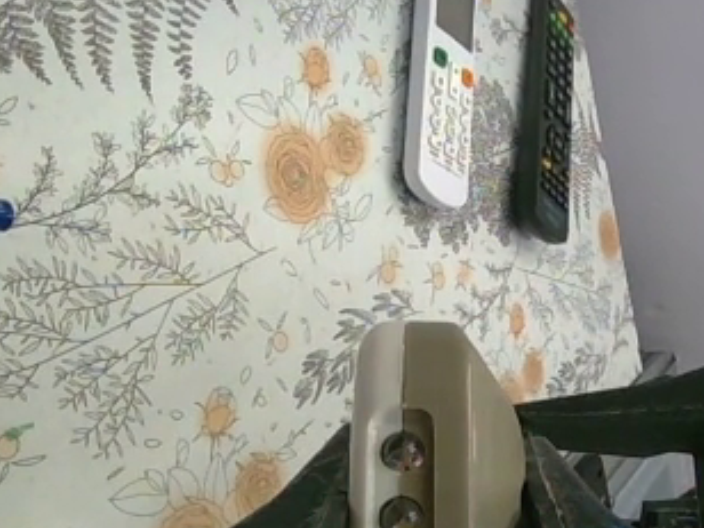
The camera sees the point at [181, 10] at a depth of 376 millimetres.
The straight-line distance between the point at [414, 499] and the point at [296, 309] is 308 millimetres.
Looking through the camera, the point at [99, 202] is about 335 millimetres away.
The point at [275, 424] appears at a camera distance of 390 millimetres.
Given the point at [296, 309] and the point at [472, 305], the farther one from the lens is the point at [472, 305].
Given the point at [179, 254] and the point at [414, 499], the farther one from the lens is the point at [179, 254].
